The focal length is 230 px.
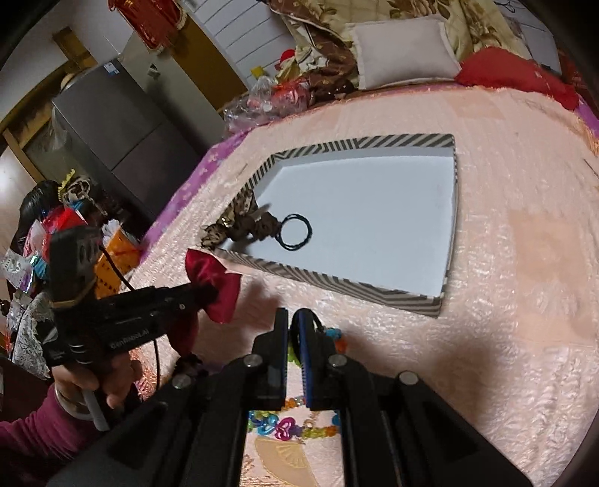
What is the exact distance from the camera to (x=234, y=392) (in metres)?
0.06

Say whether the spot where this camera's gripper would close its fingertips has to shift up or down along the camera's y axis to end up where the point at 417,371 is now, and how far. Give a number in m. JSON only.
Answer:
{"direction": "down", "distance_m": 0.049}

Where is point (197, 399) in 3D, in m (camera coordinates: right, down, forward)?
(-0.032, 0.051, 0.065)

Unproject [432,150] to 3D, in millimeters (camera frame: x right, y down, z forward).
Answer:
(190, -141, 237)

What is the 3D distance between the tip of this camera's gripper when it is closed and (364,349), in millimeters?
82

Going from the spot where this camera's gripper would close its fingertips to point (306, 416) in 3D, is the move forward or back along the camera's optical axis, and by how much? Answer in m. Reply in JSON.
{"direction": "forward", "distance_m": 0.026}

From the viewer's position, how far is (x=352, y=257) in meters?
0.23

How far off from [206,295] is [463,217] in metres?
0.26

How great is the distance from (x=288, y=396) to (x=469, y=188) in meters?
0.29

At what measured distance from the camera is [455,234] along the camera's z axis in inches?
6.97

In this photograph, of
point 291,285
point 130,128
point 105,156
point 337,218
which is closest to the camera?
point 291,285

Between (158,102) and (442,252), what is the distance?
2.11m

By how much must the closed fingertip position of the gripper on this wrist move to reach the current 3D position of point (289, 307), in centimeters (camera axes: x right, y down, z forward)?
(0.0, 1.6, 10.3)

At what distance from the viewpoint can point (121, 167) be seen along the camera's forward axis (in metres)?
1.00

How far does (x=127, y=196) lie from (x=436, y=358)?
5.089ft

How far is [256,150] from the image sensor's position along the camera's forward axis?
0.61 meters

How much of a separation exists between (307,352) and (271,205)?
30.7 centimetres

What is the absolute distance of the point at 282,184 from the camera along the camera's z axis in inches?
15.41

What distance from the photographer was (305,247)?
0.889 feet

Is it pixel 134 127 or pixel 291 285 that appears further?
pixel 134 127

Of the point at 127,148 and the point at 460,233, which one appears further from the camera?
the point at 127,148

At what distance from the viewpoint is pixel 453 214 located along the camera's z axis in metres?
0.18

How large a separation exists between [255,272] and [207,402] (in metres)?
0.23

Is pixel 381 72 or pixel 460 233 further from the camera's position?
pixel 381 72

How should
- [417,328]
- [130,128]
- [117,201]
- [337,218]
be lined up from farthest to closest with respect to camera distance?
[117,201]
[130,128]
[337,218]
[417,328]

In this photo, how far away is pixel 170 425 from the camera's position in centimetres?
4.8

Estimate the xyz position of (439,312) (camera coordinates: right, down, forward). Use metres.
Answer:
(0.120, 0.045, 0.150)
